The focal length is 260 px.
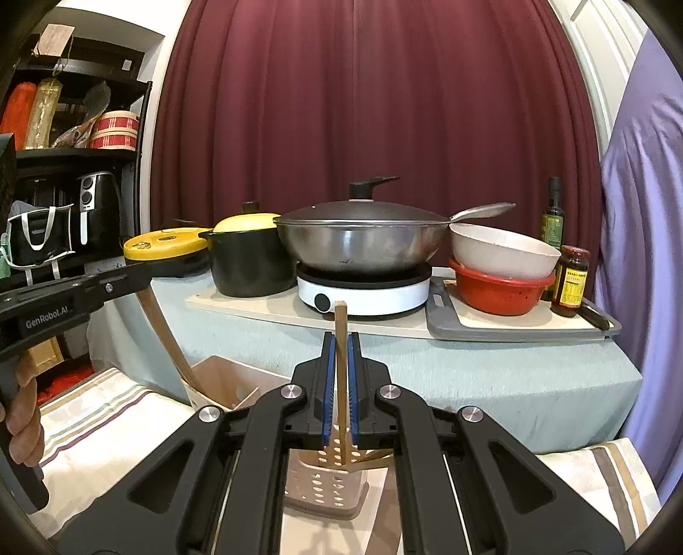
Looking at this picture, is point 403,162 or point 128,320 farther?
point 403,162

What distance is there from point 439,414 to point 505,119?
0.90m

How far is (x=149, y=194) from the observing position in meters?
0.91

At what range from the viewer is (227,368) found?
0.26 m

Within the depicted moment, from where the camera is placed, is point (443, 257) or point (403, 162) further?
point (403, 162)

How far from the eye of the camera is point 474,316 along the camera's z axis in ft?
1.31

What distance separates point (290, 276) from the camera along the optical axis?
23.27 inches

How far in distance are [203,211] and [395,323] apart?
0.95 metres

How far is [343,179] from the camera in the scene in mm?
838

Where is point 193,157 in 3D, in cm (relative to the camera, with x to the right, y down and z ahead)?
(-64.0, -50.9, 91.9)

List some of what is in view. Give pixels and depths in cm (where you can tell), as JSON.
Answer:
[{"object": "chopstick", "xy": [341, 325], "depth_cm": 11.9}, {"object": "striped cloth", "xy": [93, 410]}]

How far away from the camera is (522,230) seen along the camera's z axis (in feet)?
2.27

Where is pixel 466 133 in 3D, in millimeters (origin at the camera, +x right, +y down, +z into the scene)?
(384, -439, 659)

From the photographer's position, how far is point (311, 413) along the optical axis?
0.235ft

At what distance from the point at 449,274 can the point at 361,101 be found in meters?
0.59

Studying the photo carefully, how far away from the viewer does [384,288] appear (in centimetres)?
39.3

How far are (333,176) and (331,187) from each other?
37 millimetres

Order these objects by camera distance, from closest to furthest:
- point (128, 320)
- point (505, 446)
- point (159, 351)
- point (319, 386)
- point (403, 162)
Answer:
1. point (505, 446)
2. point (319, 386)
3. point (159, 351)
4. point (128, 320)
5. point (403, 162)
